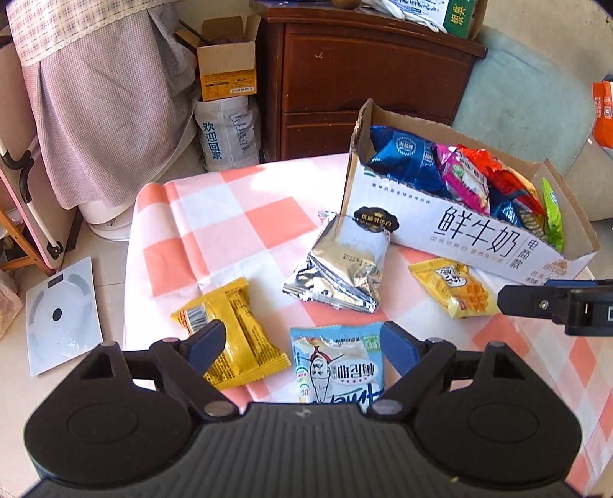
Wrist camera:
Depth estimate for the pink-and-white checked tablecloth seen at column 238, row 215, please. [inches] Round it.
Maybe 11 inches.

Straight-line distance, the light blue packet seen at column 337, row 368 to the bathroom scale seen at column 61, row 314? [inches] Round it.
Somewhere around 26 inches.

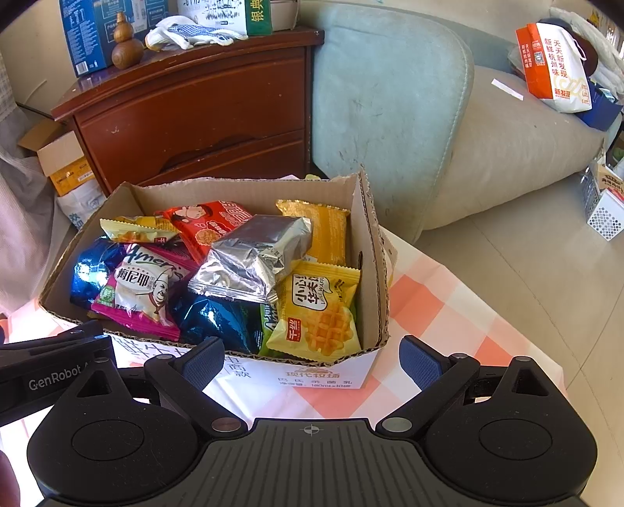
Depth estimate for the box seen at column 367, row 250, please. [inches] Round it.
Maybe 9 inches.

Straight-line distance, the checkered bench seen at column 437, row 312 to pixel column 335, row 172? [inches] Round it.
Somewhere around 16 inches.

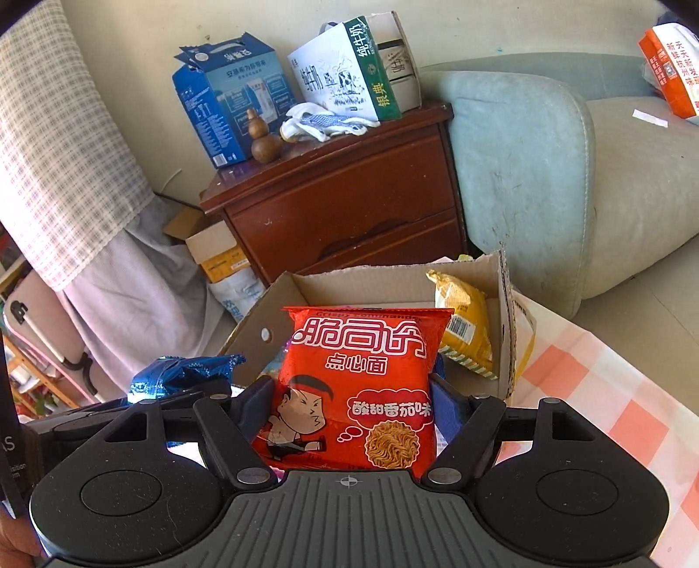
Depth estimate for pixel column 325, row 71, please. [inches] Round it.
Maybe 21 inches.

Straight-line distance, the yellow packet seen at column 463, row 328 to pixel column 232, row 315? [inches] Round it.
Somewhere around 28 inches.

